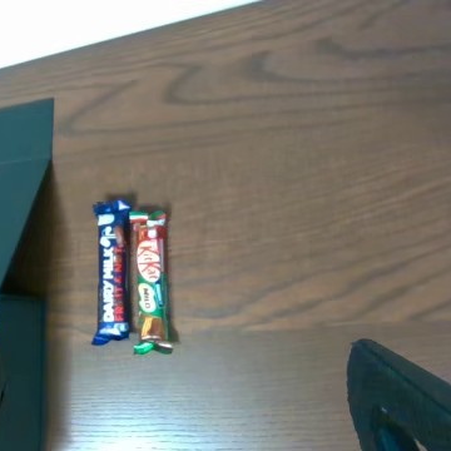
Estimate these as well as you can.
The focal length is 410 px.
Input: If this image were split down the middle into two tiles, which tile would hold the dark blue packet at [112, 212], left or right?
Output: Left.
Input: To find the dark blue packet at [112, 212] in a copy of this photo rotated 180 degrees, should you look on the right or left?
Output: Right.
